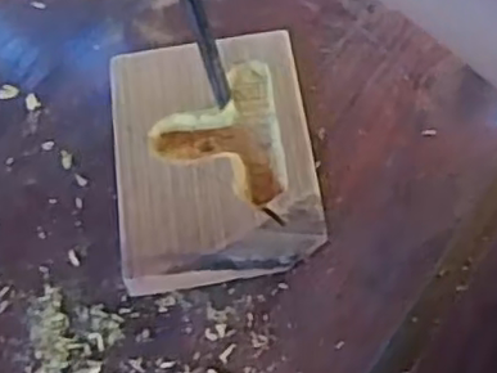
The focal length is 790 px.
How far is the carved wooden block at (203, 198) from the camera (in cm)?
44.2
